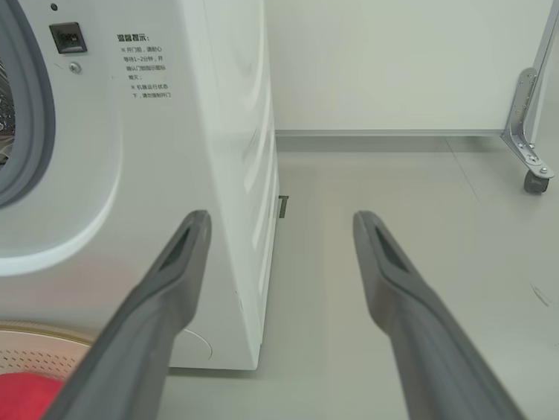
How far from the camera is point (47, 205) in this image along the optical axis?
0.347m

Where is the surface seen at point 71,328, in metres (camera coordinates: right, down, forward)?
(-0.258, 0.147, 0.451)

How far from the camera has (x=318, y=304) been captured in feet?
2.001

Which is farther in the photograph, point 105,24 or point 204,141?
point 204,141

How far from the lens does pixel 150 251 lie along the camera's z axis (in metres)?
0.354

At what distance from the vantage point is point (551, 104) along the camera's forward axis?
1.143 metres

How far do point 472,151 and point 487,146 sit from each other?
0.169 ft

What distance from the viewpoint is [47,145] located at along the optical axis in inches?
11.92

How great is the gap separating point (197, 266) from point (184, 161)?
0.209 m

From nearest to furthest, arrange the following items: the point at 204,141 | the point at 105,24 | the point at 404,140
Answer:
1. the point at 105,24
2. the point at 204,141
3. the point at 404,140

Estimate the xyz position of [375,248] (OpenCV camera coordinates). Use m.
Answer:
(0.023, 0.009, 0.090)

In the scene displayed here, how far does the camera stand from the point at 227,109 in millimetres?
326

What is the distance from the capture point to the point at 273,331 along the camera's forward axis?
57.5cm

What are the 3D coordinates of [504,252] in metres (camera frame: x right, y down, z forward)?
(0.410, 0.076, 0.685)

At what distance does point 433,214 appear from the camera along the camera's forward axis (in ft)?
2.533

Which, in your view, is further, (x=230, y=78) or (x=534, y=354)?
(x=534, y=354)

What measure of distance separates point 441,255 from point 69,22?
0.660m

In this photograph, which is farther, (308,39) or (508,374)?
(308,39)

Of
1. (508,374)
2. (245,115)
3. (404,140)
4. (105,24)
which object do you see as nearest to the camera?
(105,24)

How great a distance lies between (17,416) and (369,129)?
84.8 cm

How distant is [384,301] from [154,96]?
22.5cm

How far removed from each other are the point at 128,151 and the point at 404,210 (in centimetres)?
63.5

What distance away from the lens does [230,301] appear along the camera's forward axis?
40.0cm
